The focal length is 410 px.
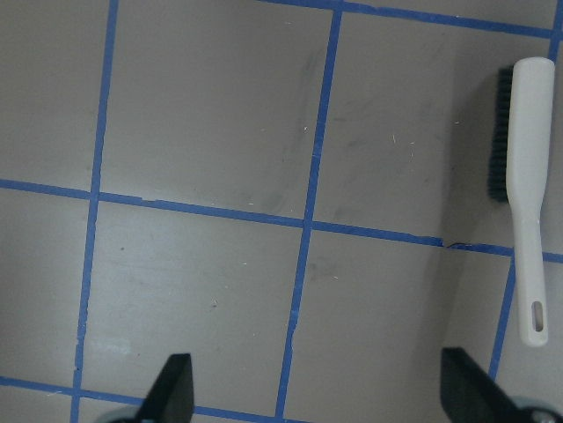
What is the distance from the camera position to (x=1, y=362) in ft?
1.594

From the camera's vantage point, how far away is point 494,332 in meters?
0.467

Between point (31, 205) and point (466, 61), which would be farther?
point (31, 205)

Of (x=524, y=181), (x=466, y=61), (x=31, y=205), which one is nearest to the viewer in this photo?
(x=524, y=181)

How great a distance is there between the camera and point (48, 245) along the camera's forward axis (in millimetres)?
470

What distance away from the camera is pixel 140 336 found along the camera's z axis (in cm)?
47.8

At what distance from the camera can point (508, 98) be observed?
0.439 metres

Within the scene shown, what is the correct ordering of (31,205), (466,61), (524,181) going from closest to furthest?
(524,181)
(466,61)
(31,205)

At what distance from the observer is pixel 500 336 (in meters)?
0.468

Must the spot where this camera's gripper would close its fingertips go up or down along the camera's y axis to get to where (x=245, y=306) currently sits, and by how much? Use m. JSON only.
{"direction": "down", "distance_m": 0.050}

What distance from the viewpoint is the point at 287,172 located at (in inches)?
17.90

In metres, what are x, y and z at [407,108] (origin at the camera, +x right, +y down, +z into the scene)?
(0.136, -0.113, 0.444)

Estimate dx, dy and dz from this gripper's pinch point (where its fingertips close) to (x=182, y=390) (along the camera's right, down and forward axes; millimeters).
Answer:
(-44, 0, -29)

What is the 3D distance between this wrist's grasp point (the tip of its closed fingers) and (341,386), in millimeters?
354

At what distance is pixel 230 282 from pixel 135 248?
0.115 m

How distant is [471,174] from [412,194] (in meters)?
0.068

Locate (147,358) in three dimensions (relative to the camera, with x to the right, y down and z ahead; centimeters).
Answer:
(-15.9, 17.1, 48.1)

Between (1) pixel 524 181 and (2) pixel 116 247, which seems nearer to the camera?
(1) pixel 524 181

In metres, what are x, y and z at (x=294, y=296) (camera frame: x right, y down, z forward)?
(0.013, 0.096, 0.469)

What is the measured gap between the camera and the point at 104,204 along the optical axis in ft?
1.520

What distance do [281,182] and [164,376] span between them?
0.342m

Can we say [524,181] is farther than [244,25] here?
No

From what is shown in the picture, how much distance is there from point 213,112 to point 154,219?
0.453 feet

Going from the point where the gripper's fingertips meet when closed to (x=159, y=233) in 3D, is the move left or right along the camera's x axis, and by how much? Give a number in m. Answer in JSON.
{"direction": "left", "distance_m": 0.152}

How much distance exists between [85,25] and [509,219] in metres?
0.514

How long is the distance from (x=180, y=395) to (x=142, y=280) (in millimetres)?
367

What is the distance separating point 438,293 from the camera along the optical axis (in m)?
0.464
